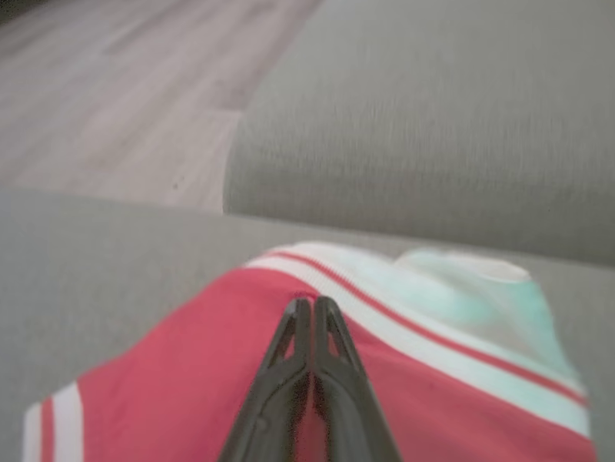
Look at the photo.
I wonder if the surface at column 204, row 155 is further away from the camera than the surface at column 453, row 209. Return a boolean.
true
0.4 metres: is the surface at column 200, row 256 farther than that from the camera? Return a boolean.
false
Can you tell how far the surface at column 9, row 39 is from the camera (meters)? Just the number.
1.671
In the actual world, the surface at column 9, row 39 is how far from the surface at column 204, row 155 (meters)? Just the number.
1.407
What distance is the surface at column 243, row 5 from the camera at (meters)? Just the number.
1.685
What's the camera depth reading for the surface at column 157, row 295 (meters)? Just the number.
0.185
